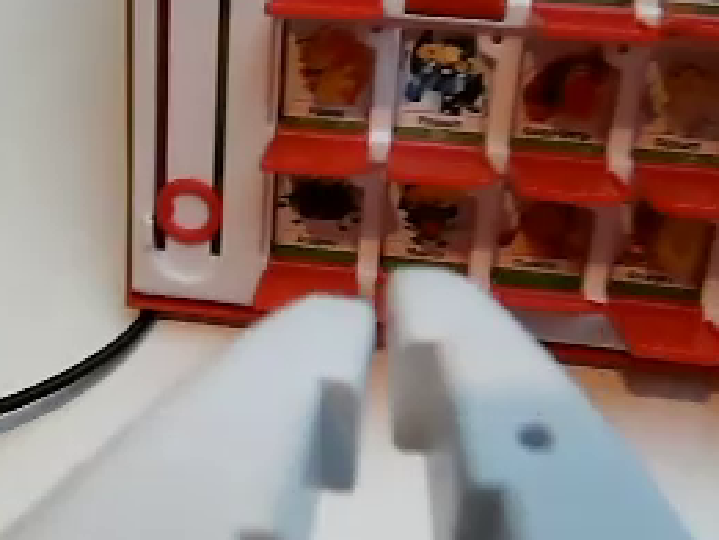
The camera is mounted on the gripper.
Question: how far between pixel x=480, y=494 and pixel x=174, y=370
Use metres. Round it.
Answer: 0.21 meters

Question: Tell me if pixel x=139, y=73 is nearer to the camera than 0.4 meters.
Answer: yep

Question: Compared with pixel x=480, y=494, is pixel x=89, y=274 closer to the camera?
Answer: nope

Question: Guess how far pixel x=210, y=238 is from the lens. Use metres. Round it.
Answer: 0.27 meters

